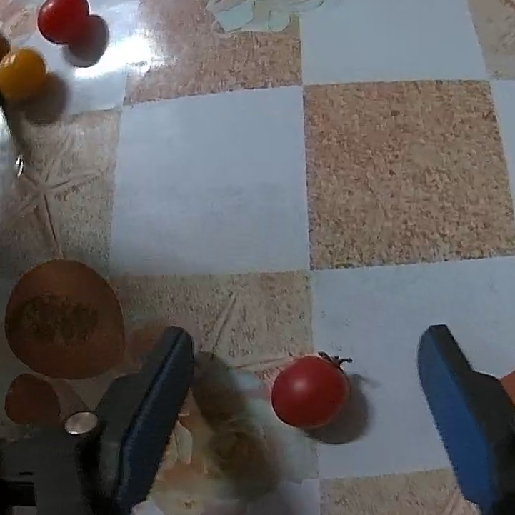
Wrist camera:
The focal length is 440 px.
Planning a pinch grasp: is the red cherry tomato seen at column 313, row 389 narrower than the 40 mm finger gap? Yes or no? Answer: Yes
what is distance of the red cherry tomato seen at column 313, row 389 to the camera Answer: Approximately 109 mm
